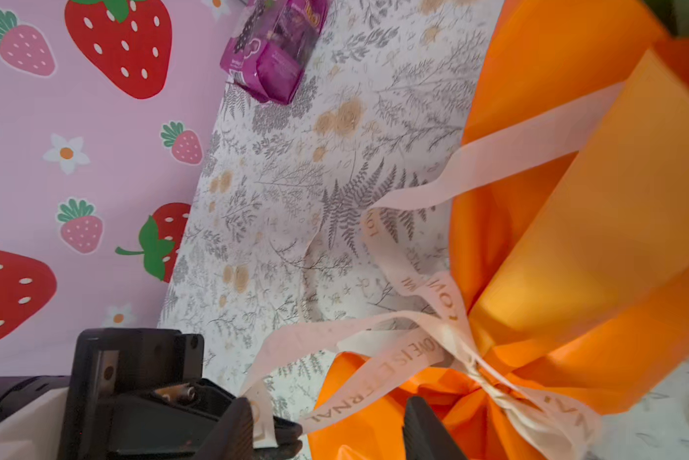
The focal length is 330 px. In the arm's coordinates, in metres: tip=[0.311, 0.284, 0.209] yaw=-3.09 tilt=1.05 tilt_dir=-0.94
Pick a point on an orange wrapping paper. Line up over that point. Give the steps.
Orange wrapping paper: pixel (684, 187)
Where the gripper would land: (494, 384)
Error right in the picture: about 0.092 m
Error up in the picture: about 0.064 m
Picture right, in the arm's axes = (cos(yaw), sin(yaw)) = (cos(-3.09), sin(-3.09)) = (-0.999, -0.052)
Picture up, in the arm's axes = (-sin(yaw), cos(yaw)) = (0.052, -0.999)
Move = error right * picture right + error up * picture up = 0.092 * (-0.999, -0.052) + 0.064 * (0.052, -0.999) = (-0.089, -0.069) m
New position = tip + move = (0.311, 0.284) + (-0.089, -0.069) = (0.222, 0.215) m
Distance to move = sqrt((-0.089)^2 + (-0.069)^2) = 0.113 m
Lined up before the move (within 0.02 m)? 0.113 >= 0.02, so no
